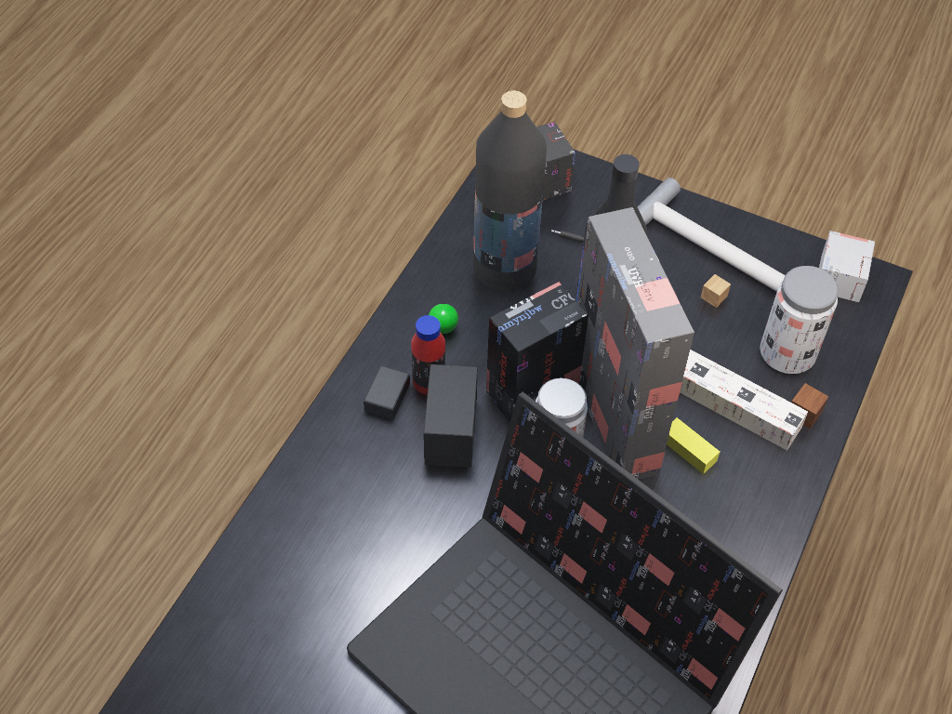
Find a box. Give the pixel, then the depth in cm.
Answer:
(450,416), 162.4 cm

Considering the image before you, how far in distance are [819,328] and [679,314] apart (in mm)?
318

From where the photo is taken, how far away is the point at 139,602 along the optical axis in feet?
7.546

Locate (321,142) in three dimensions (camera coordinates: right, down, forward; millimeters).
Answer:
(-341, -472, 2956)

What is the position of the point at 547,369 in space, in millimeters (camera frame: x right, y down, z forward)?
(87, 15, 1648)

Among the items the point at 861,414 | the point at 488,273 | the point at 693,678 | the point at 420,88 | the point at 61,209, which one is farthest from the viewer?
the point at 420,88

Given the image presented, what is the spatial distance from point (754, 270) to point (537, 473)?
0.519 meters

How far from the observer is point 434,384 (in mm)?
1651

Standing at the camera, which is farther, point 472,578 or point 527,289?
point 527,289

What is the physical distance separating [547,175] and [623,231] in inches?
15.91

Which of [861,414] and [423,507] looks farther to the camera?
[861,414]

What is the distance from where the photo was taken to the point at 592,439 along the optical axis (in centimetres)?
169.5

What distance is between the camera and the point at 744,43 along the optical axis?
124.97 inches

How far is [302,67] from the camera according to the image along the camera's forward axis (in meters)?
3.097

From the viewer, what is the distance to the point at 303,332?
264.7 centimetres

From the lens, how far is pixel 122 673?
222.4 centimetres

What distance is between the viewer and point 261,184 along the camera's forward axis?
113.34 inches

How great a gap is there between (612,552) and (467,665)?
0.207 meters

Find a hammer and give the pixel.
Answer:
(703,235)
